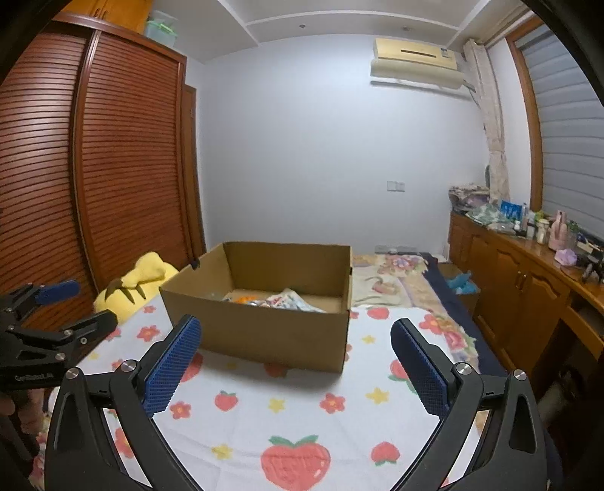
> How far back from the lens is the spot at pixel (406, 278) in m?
1.16m
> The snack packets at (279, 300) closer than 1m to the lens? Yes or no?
yes
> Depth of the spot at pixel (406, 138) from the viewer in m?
1.73m
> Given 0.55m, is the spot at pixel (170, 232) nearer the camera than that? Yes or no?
no
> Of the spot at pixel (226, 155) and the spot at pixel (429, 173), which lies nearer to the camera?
the spot at pixel (429, 173)
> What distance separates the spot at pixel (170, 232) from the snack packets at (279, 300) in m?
0.96m
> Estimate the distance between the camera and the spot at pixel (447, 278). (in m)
1.54m
